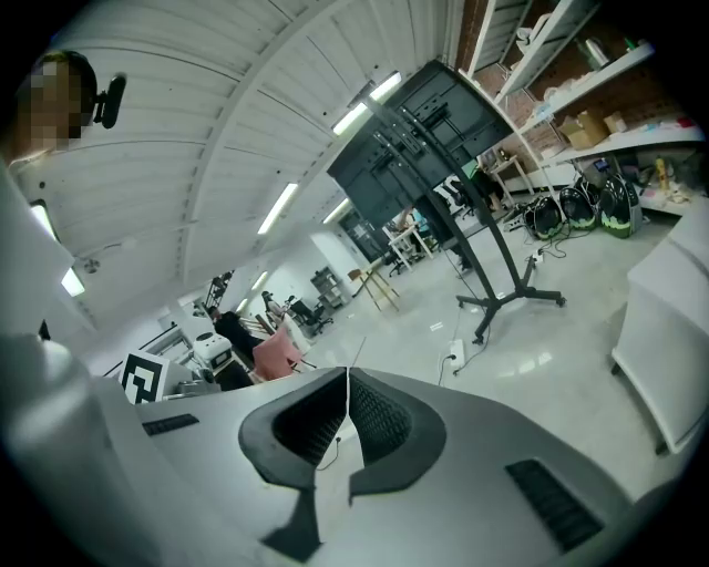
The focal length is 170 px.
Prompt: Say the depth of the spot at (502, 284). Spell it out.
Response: one hundred seventeen centimetres

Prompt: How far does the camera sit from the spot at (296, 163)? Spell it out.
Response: two hundred forty-nine centimetres

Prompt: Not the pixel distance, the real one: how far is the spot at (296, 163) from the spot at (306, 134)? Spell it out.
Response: fifty-nine centimetres

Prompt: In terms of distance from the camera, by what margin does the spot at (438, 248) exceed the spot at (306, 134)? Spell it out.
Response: one hundred forty-two centimetres

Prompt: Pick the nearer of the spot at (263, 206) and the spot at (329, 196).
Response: the spot at (263, 206)

